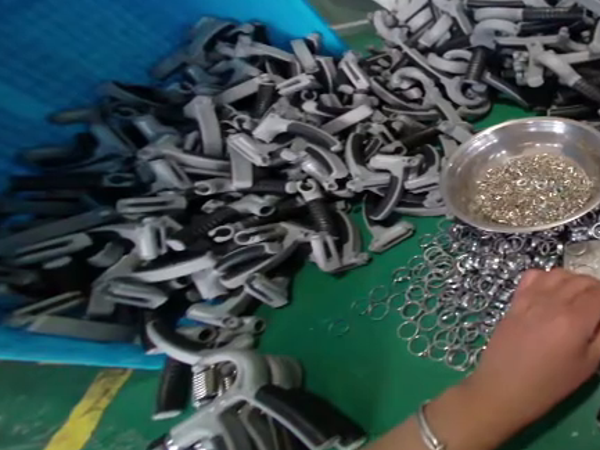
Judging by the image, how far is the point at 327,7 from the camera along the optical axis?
3.883 feet

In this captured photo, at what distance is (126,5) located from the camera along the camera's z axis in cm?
75.3

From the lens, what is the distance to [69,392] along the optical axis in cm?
70.3

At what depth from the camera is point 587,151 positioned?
1.205ft

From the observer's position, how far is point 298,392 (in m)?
0.472

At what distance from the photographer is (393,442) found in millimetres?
300

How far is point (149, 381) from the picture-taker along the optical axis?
610 millimetres

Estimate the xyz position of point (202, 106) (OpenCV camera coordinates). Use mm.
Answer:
(-112, -195, 639)

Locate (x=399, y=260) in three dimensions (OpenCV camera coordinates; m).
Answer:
(0.101, 0.058, 0.517)

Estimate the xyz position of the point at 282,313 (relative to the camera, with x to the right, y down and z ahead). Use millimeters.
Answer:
(-11, 128, 576)

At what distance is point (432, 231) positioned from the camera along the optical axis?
51.1cm

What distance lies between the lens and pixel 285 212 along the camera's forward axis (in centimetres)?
62.1
